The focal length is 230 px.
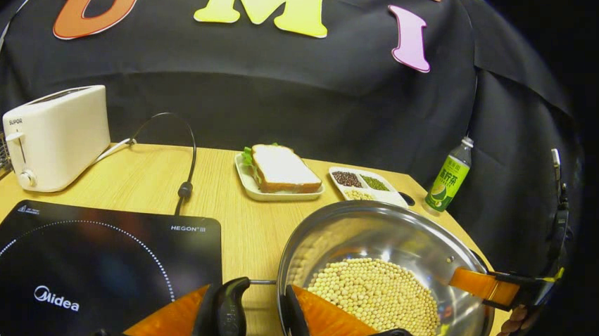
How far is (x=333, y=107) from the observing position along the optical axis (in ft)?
1.951

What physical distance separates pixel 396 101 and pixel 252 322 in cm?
69.1

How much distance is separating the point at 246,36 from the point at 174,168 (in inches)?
15.64

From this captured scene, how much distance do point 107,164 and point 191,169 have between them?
0.555ft

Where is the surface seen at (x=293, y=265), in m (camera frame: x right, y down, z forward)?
(-0.002, 0.088, 0.166)

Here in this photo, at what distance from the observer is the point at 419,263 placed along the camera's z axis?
0.784ft

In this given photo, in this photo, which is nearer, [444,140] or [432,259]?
[432,259]

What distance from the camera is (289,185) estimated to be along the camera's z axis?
331mm

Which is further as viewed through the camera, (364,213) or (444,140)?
(444,140)

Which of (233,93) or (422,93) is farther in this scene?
(422,93)

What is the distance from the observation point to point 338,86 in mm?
572

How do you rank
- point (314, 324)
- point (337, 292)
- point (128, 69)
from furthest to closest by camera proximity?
point (128, 69)
point (337, 292)
point (314, 324)

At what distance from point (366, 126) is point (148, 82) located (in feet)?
1.933

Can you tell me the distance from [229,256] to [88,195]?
0.235m

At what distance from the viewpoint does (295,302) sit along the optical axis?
0.108 metres

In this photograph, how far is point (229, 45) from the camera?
1.468 ft

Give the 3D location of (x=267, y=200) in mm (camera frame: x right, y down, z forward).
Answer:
(-47, 55, 328)

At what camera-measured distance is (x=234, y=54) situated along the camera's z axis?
1.516 ft

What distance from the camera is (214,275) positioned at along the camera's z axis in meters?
0.144

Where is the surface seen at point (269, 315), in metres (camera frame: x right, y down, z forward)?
(-0.019, 0.145, 0.154)

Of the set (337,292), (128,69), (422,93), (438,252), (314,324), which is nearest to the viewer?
(314,324)

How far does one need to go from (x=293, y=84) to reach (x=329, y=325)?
561mm

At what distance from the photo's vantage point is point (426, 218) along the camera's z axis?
250mm
